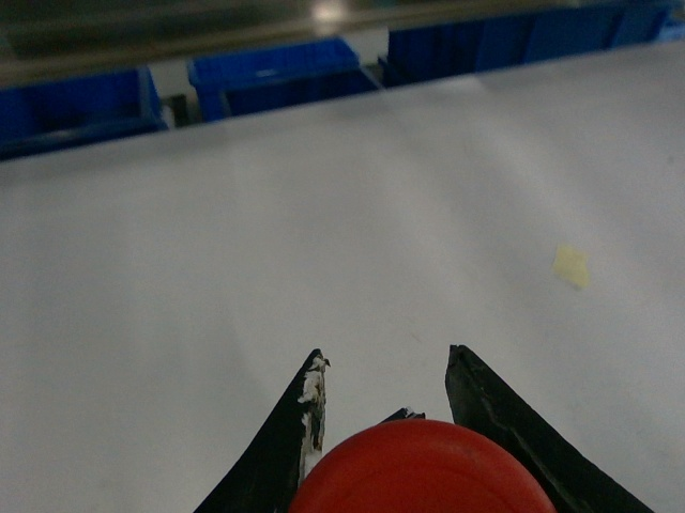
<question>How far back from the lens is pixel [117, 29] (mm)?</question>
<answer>286 mm</answer>
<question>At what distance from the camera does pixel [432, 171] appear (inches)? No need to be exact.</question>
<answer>14 in</answer>
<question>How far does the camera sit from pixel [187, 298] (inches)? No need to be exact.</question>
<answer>11 in</answer>
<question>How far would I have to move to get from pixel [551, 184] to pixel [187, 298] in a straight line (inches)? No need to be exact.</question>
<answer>12 in</answer>
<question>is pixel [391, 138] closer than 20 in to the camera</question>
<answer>Yes</answer>
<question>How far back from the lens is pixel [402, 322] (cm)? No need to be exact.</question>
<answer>28 cm</answer>
